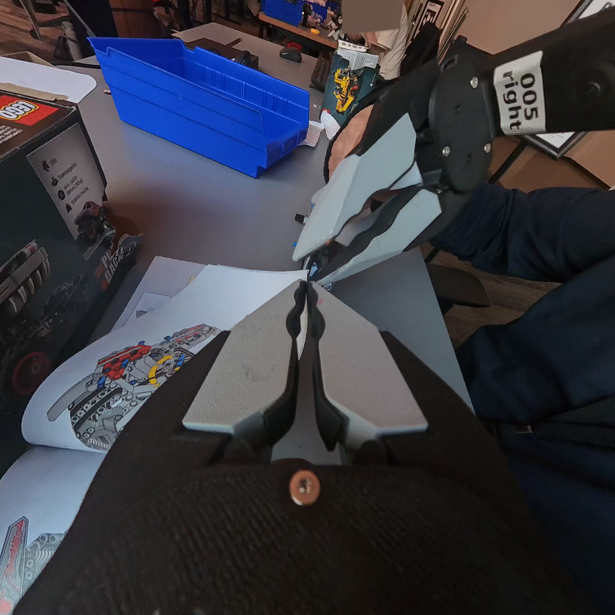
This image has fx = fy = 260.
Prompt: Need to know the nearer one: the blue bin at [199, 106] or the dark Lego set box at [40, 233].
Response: the dark Lego set box

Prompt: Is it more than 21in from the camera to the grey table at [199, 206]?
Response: no

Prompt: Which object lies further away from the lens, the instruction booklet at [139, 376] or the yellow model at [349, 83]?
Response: the yellow model

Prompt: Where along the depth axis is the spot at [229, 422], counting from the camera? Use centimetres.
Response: roughly 6.5cm

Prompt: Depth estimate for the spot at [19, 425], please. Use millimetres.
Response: roughly 159mm

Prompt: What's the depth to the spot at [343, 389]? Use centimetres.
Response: roughly 7.4cm

